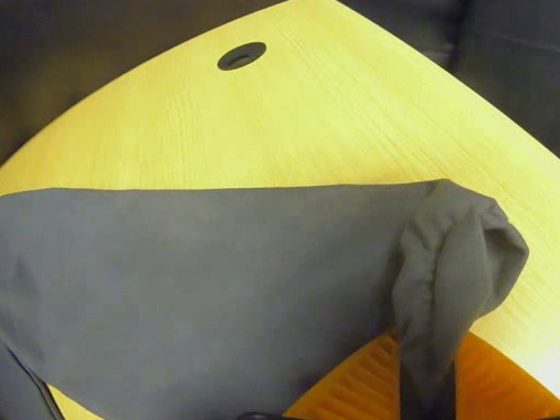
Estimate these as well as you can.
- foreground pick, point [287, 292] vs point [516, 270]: point [516, 270]
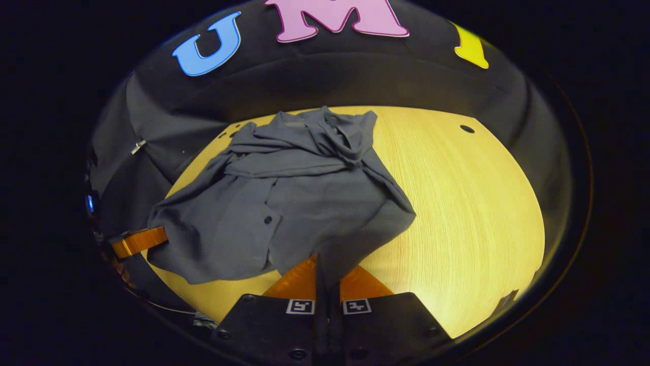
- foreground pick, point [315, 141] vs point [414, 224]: point [414, 224]
